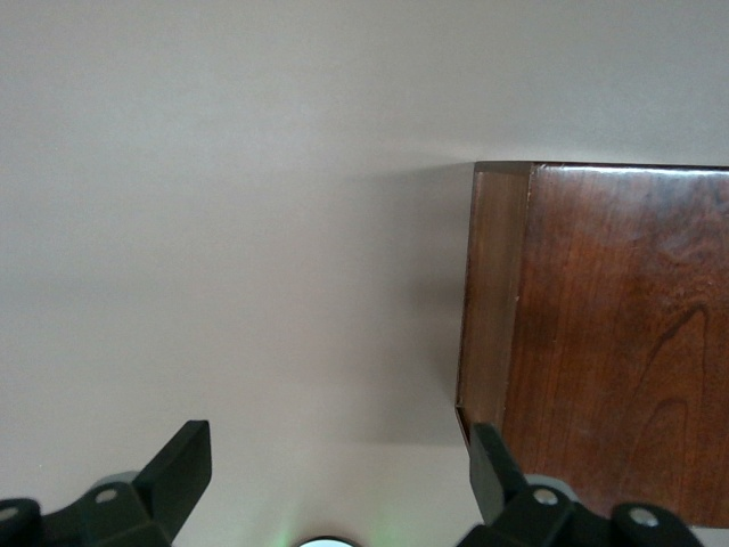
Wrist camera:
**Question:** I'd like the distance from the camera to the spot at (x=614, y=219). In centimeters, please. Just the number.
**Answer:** 35.9

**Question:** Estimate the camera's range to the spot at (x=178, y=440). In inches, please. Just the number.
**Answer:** 5.2

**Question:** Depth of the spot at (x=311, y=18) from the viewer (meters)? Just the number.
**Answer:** 0.521

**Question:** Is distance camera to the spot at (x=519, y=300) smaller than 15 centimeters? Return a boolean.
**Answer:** false

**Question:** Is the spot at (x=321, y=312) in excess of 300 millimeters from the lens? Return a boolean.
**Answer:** true

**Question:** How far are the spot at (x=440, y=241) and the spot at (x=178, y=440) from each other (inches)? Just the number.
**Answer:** 19.0

